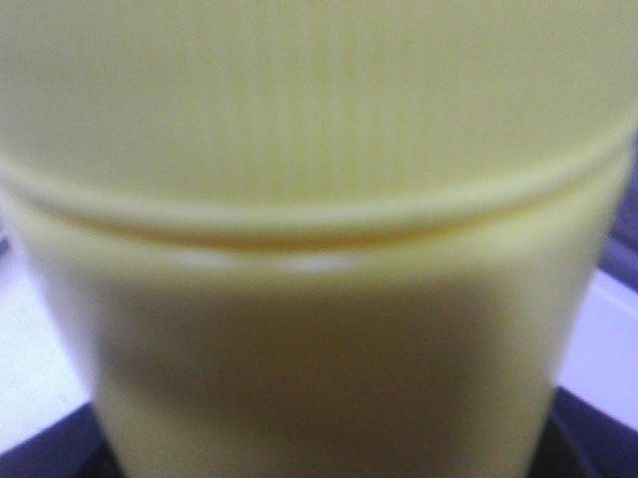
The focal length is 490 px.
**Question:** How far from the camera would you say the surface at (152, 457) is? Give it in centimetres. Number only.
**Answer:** 6.7

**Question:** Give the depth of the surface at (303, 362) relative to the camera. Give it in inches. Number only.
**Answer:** 3.6

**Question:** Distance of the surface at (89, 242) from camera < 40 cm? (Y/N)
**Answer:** Y

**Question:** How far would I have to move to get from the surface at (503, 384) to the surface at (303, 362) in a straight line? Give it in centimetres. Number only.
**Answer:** 3.5

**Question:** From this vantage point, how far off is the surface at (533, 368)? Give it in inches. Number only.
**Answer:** 5.5

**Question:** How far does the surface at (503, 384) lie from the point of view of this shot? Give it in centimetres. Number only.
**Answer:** 8.3

